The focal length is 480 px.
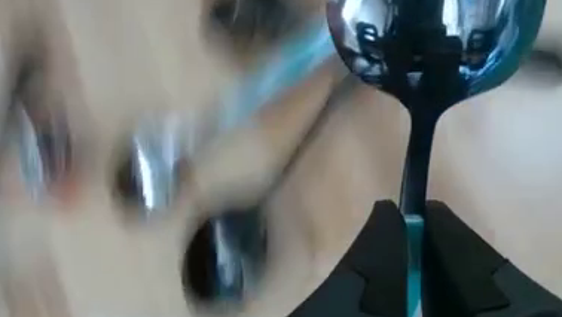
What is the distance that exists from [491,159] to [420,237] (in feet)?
0.488

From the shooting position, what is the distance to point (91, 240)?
0.285 meters

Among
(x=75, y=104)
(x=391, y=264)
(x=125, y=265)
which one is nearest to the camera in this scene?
(x=391, y=264)

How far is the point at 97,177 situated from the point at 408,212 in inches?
9.10

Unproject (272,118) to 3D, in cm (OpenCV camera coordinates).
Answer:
(-0.3, -2.1, 25.6)

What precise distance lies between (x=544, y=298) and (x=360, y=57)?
57 mm

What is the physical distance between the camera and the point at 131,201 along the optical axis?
0.279m

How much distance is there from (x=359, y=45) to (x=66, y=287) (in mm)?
249

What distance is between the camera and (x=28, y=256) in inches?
11.73

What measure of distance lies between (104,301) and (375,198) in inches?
6.15

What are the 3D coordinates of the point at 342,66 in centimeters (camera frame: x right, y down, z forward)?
(3.3, -4.8, 24.7)

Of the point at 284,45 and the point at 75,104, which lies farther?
the point at 75,104

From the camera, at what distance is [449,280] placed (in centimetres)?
6.7

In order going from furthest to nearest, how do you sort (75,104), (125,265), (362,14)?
1. (75,104)
2. (125,265)
3. (362,14)

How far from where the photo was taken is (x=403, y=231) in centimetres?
8.6

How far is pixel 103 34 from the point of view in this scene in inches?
11.87

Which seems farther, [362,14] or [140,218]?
[140,218]

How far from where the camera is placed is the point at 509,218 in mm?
208

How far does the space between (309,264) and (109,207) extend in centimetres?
11.9

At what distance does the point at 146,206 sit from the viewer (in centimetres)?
27.5

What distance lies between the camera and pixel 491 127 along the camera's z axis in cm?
21.6

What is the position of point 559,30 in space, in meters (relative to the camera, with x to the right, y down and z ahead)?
(0.133, -0.061, 0.210)

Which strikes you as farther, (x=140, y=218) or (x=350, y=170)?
(x=140, y=218)
